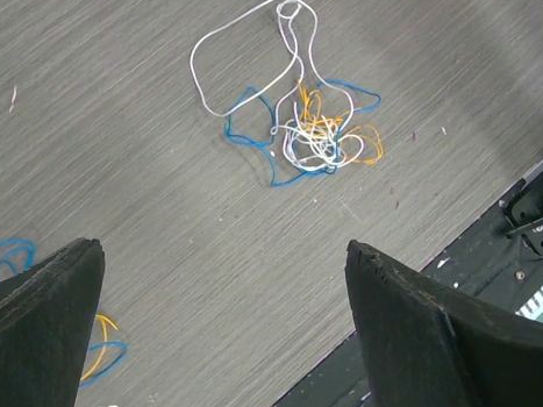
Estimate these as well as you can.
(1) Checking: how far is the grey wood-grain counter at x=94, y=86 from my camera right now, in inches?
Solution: 15.7 in.
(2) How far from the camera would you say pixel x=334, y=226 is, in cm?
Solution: 45.9 cm.
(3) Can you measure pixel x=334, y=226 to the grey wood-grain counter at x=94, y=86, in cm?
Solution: 26.3 cm.
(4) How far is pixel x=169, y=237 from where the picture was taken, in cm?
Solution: 41.8 cm.
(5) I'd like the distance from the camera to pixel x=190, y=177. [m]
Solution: 0.422 m.
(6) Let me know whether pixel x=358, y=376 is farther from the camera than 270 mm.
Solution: Yes.
